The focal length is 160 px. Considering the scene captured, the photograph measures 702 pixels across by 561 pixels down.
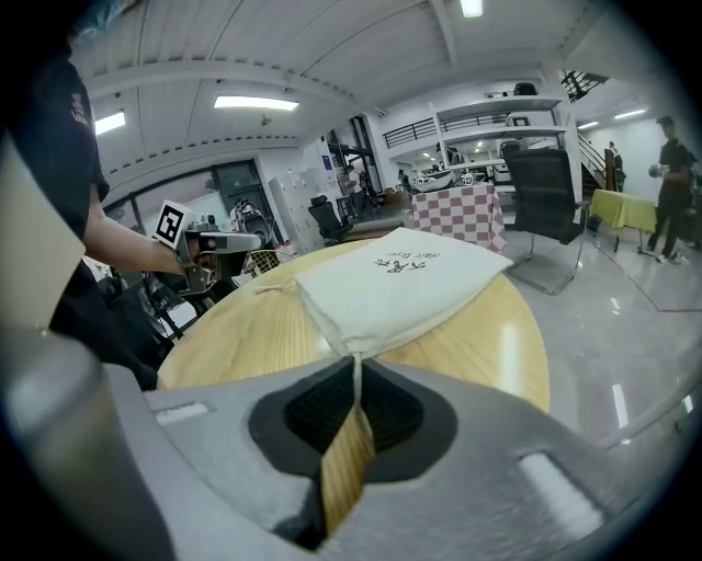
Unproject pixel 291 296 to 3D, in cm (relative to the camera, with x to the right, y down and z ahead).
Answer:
(-10.9, 3.4, 27.1)

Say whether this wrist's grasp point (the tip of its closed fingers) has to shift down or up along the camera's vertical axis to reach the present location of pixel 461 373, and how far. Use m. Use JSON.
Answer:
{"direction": "down", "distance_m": 0.026}

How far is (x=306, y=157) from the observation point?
3860 millimetres

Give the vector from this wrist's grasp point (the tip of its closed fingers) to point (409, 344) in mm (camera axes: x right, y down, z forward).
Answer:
(53, 5, 25)

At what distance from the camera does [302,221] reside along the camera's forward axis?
3.497 meters

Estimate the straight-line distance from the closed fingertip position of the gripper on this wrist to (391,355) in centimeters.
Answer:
4.4

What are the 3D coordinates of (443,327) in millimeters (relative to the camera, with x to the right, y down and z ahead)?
(79, 45, 134)

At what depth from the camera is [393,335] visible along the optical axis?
13.8 cm

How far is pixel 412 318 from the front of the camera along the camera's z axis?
146 mm

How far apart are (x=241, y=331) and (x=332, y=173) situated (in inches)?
217.72

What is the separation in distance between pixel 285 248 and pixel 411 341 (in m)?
3.558

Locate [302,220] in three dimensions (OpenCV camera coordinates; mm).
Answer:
(-1179, -1238, 3494)

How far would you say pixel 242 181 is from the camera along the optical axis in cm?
296.6

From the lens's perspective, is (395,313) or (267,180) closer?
(395,313)

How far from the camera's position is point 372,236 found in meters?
3.281

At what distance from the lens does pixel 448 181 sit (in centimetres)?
114.5

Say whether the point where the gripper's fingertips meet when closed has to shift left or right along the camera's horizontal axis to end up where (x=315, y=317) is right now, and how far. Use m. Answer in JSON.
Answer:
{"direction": "left", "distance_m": 0.041}

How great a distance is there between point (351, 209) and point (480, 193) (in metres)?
4.256

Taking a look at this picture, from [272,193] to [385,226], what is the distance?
2607mm

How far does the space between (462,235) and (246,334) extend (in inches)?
56.88

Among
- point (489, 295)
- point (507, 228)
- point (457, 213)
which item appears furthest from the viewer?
point (507, 228)

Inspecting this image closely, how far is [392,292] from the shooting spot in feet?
0.595

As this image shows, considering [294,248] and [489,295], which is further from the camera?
[294,248]

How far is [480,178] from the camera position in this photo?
106.4cm

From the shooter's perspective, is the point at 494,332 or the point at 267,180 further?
the point at 267,180

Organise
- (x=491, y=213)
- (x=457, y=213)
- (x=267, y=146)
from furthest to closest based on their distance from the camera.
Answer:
1. (x=267, y=146)
2. (x=457, y=213)
3. (x=491, y=213)

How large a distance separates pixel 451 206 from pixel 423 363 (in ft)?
4.404
